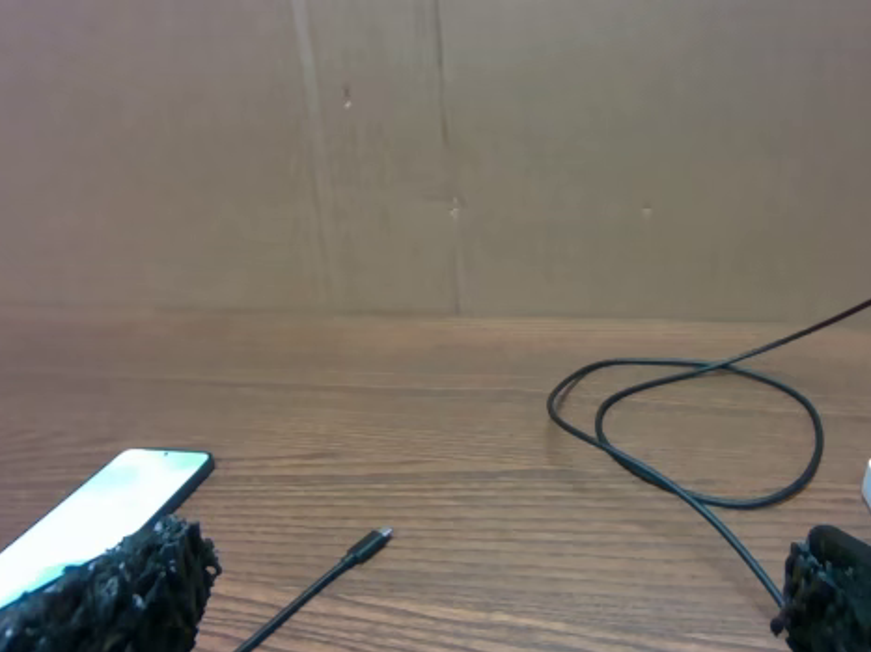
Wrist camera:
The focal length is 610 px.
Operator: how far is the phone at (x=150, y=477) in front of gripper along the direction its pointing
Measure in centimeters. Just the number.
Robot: 26.0
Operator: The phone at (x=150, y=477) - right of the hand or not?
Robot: No.
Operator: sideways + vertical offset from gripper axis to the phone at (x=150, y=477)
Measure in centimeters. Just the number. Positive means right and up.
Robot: (-24.7, -19.1)
